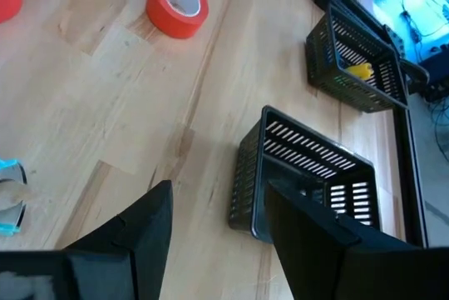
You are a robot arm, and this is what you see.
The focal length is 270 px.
If you faced the camera, which of your ears, left or right, would be farther from the black basket at pixel (342, 37)?
(A) right
(B) left
(A) right
For a narrow frame that holds only half the photo, right or left, which half should go in so the black basket at pixel (342, 37) is included?
(A) left
(B) right
(B) right
